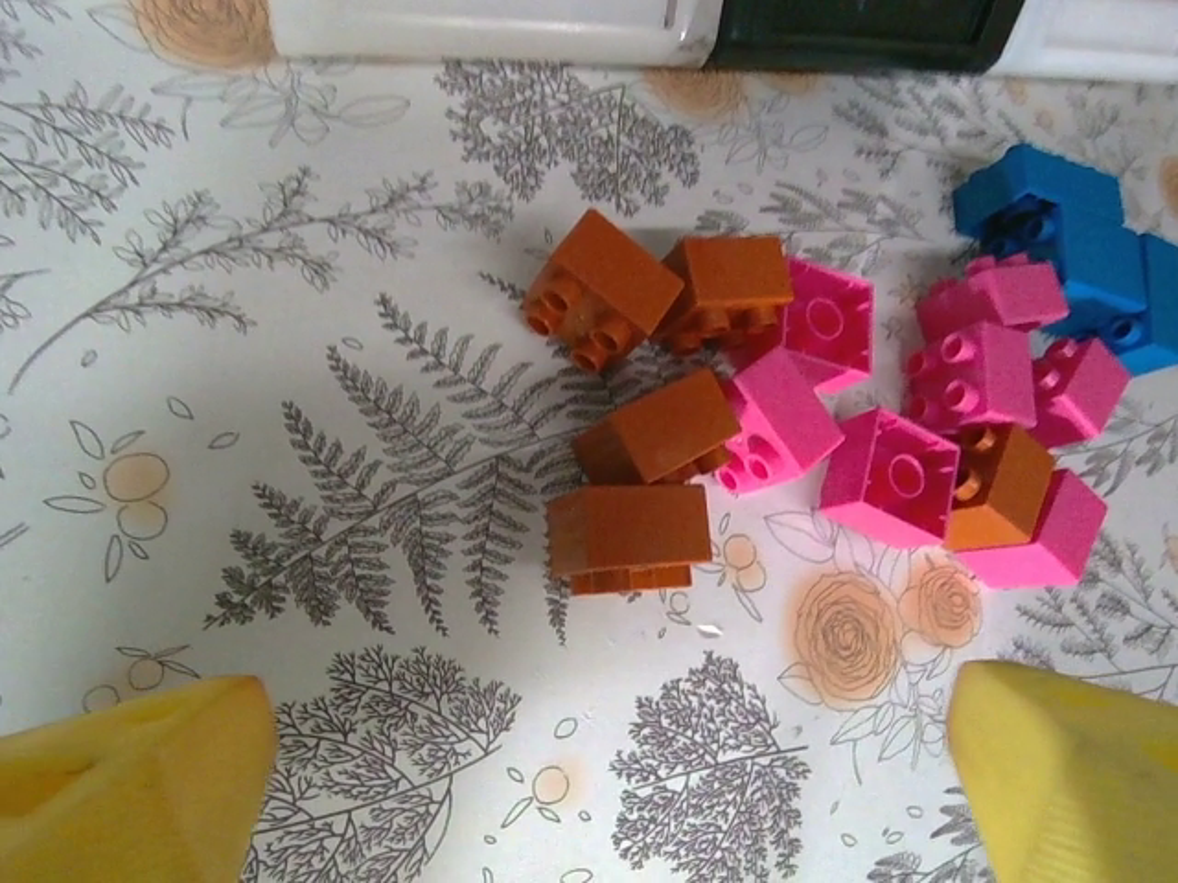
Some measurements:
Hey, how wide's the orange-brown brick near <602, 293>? 3.1 cm.
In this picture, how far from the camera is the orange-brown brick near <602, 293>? 17.7 cm.
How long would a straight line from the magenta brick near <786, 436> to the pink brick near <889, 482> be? 4.3 cm.
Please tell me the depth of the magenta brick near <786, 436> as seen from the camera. 18.6 cm.
